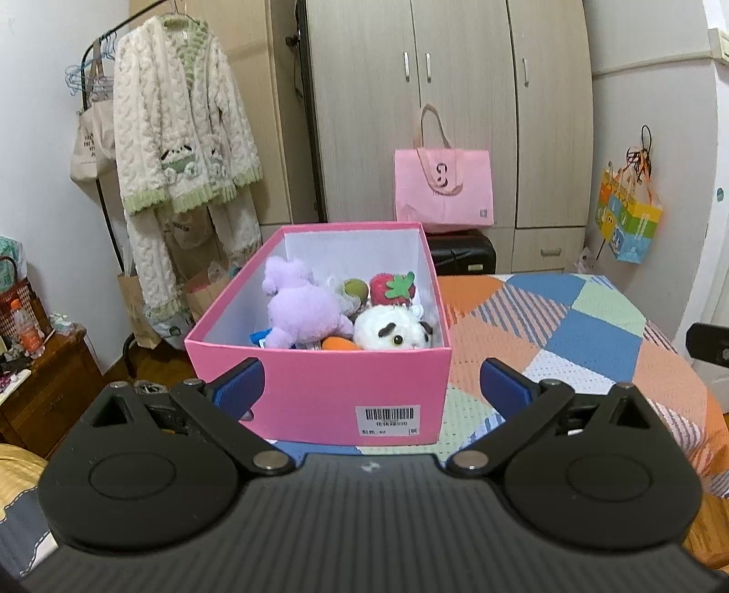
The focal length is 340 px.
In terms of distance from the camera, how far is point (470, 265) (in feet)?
3.381

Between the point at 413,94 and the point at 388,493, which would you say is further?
the point at 413,94

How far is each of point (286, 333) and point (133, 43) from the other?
96.1 centimetres

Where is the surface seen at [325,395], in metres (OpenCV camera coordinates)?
(-0.032, 0.085, 0.245)

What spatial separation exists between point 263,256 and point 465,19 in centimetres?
108.9

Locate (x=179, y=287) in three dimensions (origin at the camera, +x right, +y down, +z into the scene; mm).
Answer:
(-803, 22, 1293)

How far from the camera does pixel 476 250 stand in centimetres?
102.4

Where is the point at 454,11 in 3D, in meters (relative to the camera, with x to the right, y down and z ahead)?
(0.294, -0.925, 0.865)

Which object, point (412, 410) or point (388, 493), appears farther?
point (412, 410)

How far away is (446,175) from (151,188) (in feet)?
2.882

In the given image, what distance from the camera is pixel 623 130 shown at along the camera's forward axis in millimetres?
851

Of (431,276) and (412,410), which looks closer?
(412,410)

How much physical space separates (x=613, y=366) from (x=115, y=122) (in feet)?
3.784

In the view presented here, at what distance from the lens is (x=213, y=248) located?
137.4cm

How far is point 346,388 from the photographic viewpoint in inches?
9.43

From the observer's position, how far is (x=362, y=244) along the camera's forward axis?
491mm

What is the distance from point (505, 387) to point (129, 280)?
4.875 ft

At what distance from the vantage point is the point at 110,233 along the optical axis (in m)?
1.179

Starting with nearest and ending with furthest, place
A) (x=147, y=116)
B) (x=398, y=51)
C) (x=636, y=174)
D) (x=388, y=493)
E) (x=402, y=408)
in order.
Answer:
(x=388, y=493) < (x=402, y=408) < (x=147, y=116) < (x=636, y=174) < (x=398, y=51)

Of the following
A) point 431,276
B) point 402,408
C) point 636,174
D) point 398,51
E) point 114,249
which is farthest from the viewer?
point 114,249

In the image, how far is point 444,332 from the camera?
0.247 m

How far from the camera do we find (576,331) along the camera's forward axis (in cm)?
39.2

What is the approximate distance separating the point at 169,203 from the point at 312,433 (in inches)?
33.61
